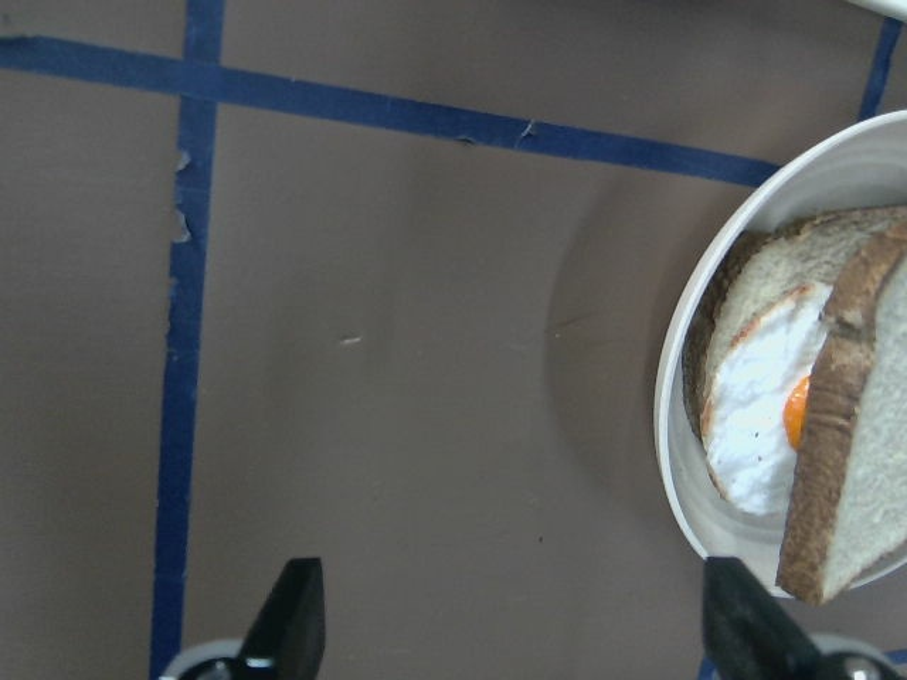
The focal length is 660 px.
| forward reach from fingertips to the fried egg | 9cm. |
| gripper-frame in-plane TCP move to the fried egg | 10cm to the right, 2cm up. |
| the round off-white plate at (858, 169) alignment move from the gripper axis | 13cm to the right, 11cm up. |
| jaw tips to the round off-white plate forward along the approach axis | 9cm. |
